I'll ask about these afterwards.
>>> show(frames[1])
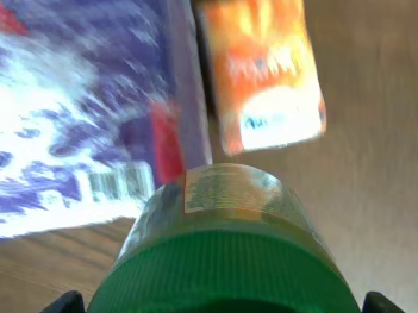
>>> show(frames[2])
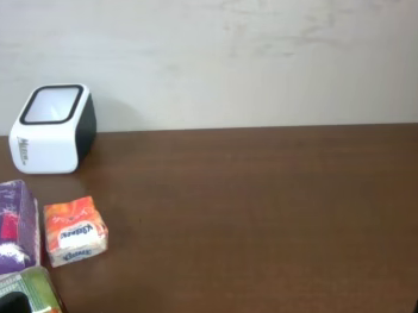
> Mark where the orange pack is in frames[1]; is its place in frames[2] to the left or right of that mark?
Left
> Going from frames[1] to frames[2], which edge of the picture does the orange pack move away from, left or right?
Right
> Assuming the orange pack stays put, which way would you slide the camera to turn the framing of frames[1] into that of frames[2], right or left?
Right
